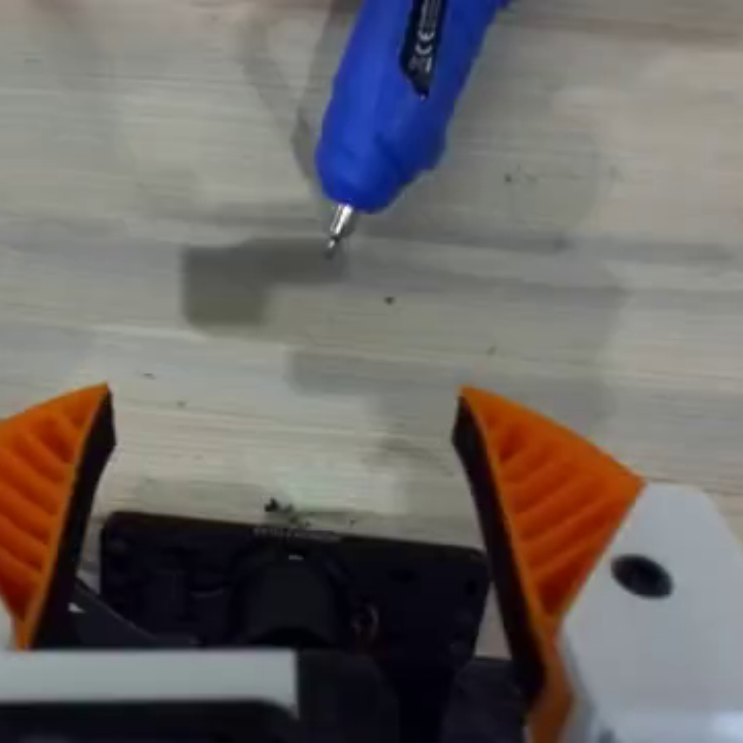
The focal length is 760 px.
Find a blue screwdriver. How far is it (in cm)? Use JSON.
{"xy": [413, 42], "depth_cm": 26.2}
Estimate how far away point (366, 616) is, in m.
0.387
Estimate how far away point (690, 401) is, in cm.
35.7
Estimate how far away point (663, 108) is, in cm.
30.8
